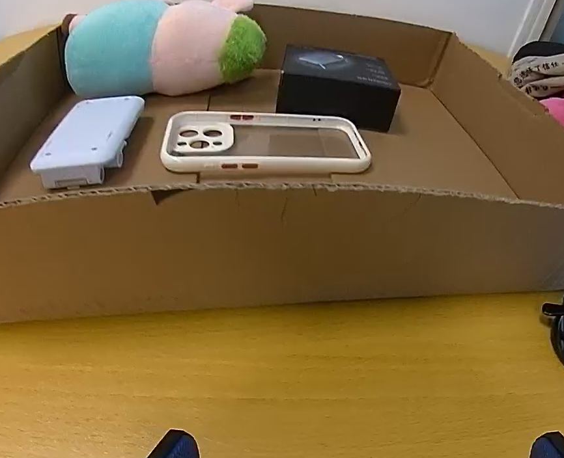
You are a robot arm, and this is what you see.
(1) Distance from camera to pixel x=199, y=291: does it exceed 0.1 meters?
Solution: Yes.
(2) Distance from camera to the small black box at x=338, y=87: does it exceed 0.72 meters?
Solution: No.
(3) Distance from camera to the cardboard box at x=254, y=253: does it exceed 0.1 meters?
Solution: Yes.
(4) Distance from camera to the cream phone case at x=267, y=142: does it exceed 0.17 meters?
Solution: Yes.
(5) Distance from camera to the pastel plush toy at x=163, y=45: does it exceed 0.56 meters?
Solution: No.
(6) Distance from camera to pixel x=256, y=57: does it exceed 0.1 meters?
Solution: Yes.
